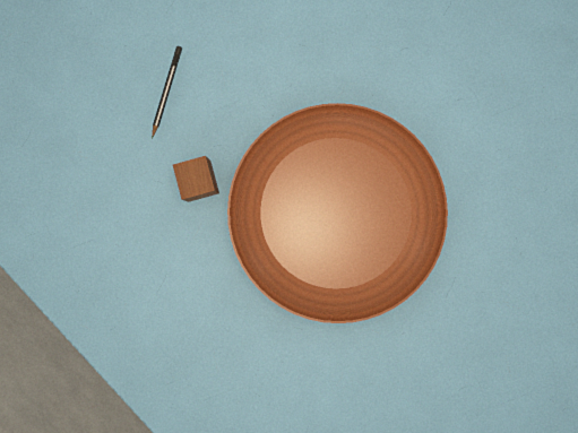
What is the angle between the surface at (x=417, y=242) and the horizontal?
about 22°
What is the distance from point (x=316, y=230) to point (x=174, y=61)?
about 24.6 cm
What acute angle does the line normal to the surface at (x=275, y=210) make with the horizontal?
about 90°
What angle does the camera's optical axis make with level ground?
about 88°
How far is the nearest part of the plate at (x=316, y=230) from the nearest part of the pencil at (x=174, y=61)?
about 10.5 cm
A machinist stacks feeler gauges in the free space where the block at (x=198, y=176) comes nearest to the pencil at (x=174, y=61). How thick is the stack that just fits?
about 4.6 cm
